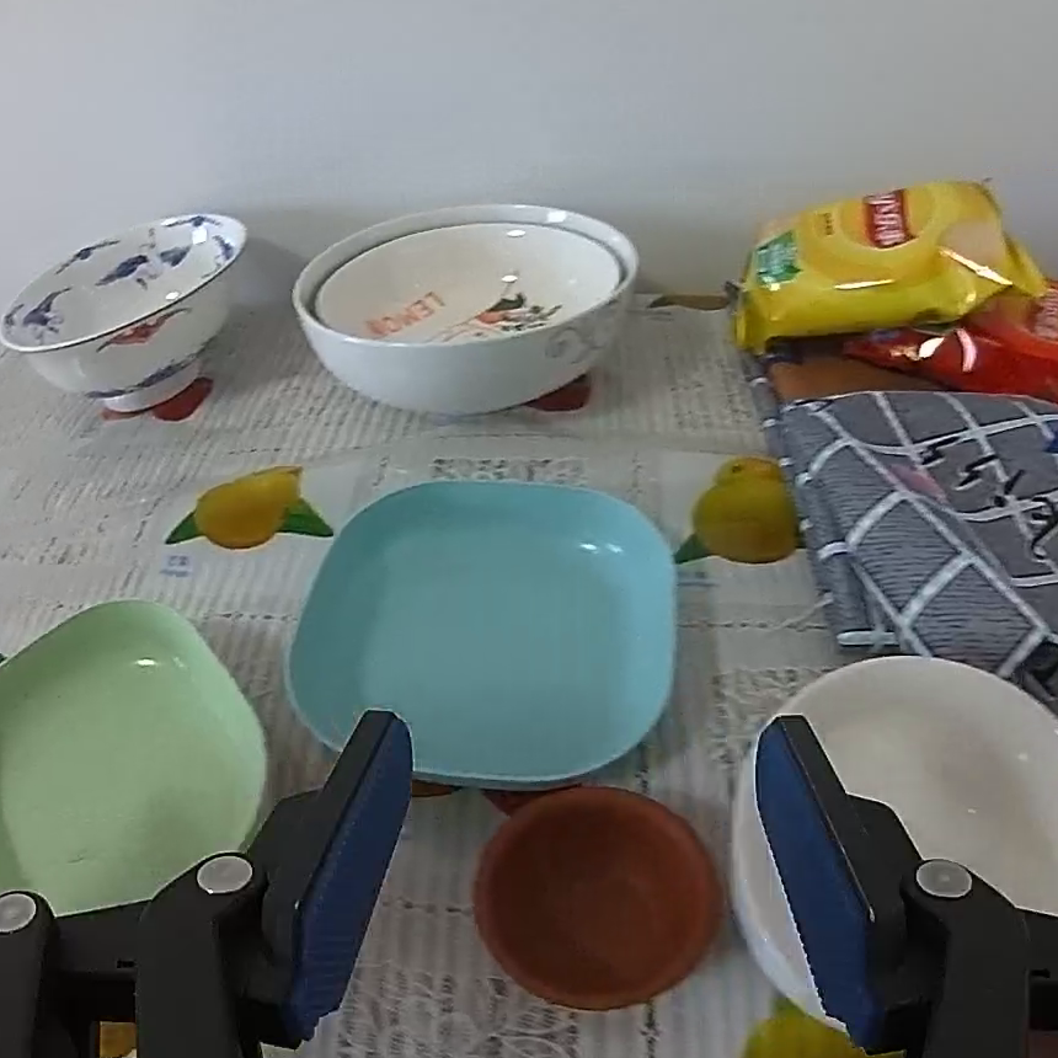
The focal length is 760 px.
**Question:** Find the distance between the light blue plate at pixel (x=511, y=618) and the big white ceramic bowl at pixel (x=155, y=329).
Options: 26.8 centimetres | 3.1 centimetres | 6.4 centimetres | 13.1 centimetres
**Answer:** 26.8 centimetres

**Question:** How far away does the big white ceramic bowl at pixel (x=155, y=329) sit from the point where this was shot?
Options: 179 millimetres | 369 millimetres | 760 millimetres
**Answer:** 369 millimetres

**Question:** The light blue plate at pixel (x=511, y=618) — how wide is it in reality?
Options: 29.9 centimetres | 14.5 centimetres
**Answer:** 14.5 centimetres

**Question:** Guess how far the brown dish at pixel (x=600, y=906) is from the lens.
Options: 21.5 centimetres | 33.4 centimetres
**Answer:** 21.5 centimetres

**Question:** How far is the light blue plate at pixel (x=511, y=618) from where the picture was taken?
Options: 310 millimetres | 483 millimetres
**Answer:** 310 millimetres

